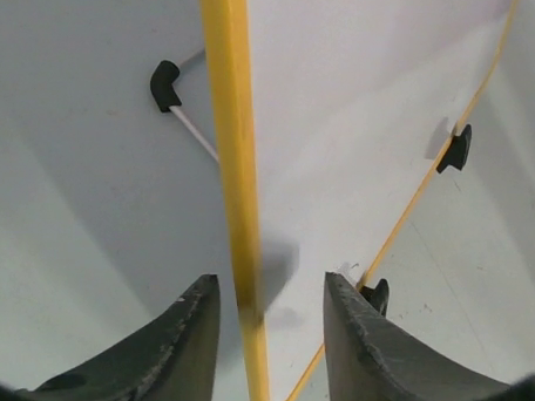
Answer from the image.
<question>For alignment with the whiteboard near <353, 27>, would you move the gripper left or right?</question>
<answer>right</answer>
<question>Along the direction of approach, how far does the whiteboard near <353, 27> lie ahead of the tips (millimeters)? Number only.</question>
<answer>45</answer>
